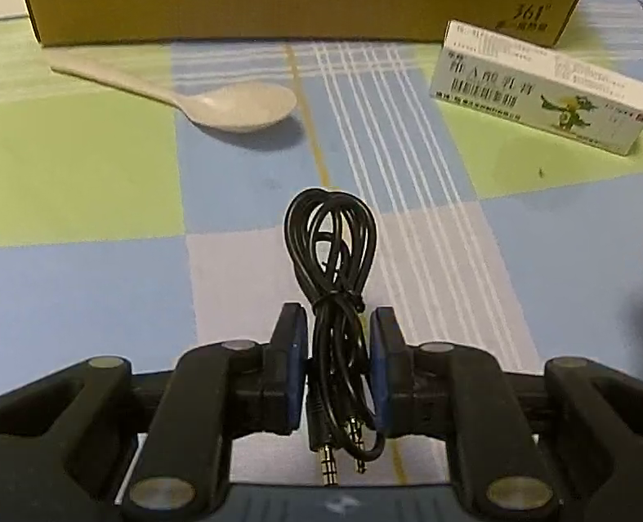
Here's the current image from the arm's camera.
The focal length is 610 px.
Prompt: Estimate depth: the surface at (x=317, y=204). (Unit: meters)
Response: 0.18 meters

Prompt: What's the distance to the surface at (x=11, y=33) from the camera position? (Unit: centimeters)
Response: 33 centimeters

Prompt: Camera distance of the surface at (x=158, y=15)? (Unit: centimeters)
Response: 31 centimeters

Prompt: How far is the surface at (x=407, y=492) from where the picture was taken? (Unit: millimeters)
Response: 65 millimeters

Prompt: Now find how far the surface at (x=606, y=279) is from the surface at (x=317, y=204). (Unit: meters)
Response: 0.19 meters

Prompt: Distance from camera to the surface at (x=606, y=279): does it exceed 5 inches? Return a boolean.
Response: true

